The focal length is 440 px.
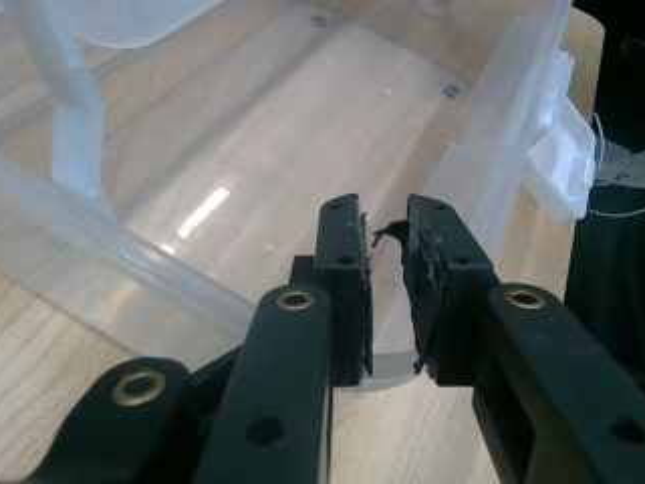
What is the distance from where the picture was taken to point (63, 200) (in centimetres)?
10.2

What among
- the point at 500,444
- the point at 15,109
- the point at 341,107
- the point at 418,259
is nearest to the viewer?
the point at 500,444

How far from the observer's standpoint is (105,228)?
9.7 cm

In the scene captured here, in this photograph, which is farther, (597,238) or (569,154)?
(597,238)

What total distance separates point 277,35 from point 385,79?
8.8cm

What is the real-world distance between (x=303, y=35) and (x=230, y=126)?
0.397 ft

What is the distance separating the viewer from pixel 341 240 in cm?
9.3

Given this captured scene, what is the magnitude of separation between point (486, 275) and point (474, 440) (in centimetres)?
14.3

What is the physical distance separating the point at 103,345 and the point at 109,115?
0.438 ft

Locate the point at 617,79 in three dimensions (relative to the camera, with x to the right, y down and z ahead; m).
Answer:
(0.334, -0.183, 0.469)

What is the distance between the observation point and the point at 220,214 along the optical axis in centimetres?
22.8

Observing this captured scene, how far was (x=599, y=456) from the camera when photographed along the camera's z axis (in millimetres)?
45

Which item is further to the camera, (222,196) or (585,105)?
(585,105)

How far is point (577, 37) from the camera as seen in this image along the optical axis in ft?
1.475

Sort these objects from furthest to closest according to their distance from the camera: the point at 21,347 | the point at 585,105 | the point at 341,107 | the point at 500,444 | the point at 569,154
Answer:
1. the point at 585,105
2. the point at 341,107
3. the point at 569,154
4. the point at 21,347
5. the point at 500,444

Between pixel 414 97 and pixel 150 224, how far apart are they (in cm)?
20.9

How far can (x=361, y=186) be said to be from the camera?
10.20 inches

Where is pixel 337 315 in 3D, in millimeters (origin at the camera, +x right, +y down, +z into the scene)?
(3, 14, 85)

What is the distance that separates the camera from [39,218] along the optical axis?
10.2 centimetres

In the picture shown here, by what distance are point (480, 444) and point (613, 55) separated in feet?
1.611

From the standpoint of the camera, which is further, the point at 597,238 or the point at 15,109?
the point at 597,238

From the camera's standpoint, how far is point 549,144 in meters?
0.205

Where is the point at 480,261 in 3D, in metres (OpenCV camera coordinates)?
(0.030, 0.004, 0.081)
